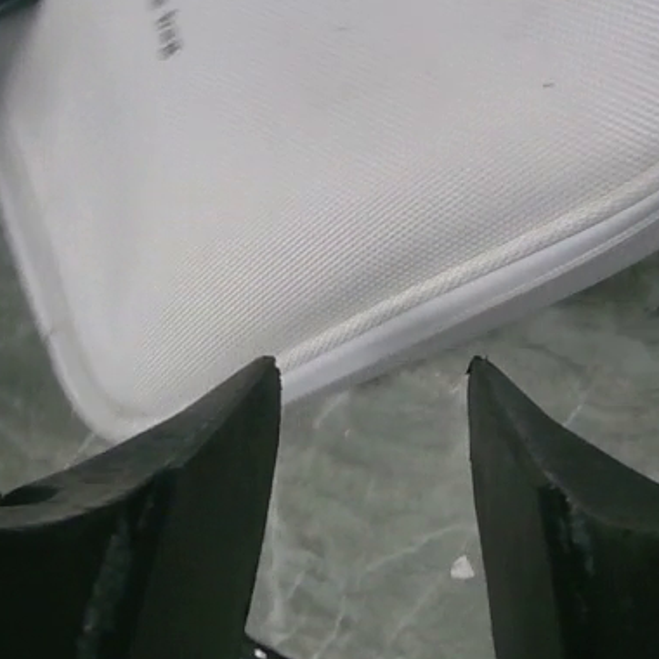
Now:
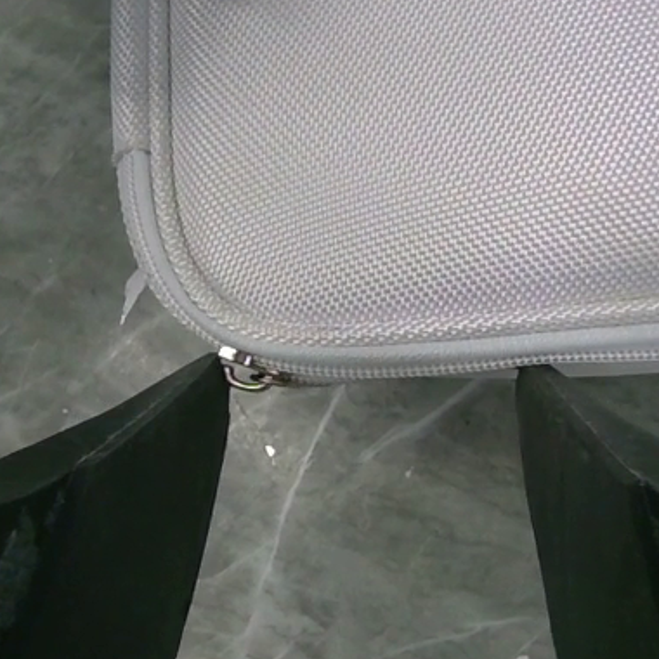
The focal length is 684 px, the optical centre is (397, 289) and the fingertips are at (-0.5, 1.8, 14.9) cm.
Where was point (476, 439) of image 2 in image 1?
[387, 395]
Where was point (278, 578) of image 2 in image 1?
[282, 526]
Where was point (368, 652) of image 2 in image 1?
[354, 570]
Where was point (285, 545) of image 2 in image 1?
[281, 500]
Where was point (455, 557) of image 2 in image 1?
[395, 489]
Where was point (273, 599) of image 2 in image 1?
[283, 541]
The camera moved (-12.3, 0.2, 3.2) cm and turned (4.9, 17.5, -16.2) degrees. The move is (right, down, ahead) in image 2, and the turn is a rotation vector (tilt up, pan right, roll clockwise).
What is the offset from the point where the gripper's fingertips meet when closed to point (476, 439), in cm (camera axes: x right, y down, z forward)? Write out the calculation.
In image 1: (387, 395)
Lens distortion: small
With the camera's turn undone = (387, 395) rotated by (-4.9, -17.5, 16.2) degrees = (130, 425)
Parallax in x = 130 - 476 = -346 px
Pixels from centre = 130 - 397 = -267 px
Depth = (focal length * move right - pixels from centre * move ahead) / parallax = (684 * (-12.3) - (-267) * 3.2) / (-346) = (-8413.2 - (-854.4)) / (-346) = -7558.8 / (-346) = 21.8 cm
Right of the camera = (x - centre x) * depth / focal length = (476 - 397) * 21.8 / 684 = 2.5 cm
Down from the camera = (y - centre y) * depth / focal length = (439 - 289) * 21.8 / 684 = 4.8 cm
Offset = (right, down, depth) - fingertips = (2.5, 4.8, 21.8) - (-0.5, 1.8, 14.9) = (3.0, 3.0, 6.9) cm
Would the fingertips close on that exact spot? no
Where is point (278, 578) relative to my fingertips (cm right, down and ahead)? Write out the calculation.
In image 1: (282, 526)
Lens distortion: small
With the camera's turn undone = (282, 526) rotated by (-4.9, -17.5, 16.2) degrees = (-43, 547)
Parallax in x = -43 - 278 = -321 px
Pixels from centre = -43 - 397 = -440 px
Depth = (focal length * move right - pixels from centre * move ahead) / parallax = (684 * (-12.3) - (-440) * 3.2) / (-321) = (-8413.2 - (-1408)) / (-321) = -7005.2 / (-321) = 21.8 cm
Right of the camera = (x - centre x) * depth / focal length = (278 - 397) * 21.8 / 684 = -3.8 cm
Down from the camera = (y - centre y) * depth / focal length = (578 - 289) * 21.8 / 684 = 9.2 cm
Offset = (right, down, depth) - fingertips = (-3.8, 9.2, 21.8) - (-0.5, 1.8, 14.9) = (-3.3, 7.4, 6.9) cm
Would the fingertips close on that exact spot? no
